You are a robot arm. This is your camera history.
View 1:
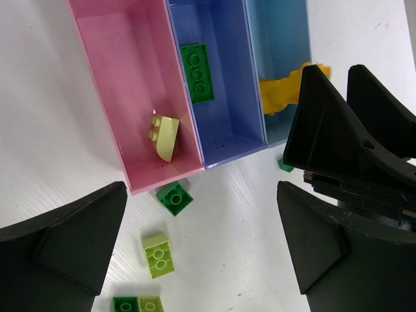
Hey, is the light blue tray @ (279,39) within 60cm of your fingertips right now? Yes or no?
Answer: Yes
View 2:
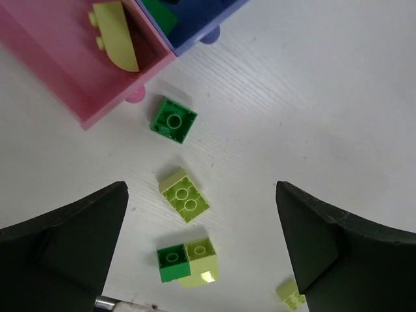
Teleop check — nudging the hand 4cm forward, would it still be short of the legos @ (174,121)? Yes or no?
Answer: Yes
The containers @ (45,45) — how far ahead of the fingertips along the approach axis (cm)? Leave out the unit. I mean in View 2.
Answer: 11.0
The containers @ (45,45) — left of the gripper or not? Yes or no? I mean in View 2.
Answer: Yes
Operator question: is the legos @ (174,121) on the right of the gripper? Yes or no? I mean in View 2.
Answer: No
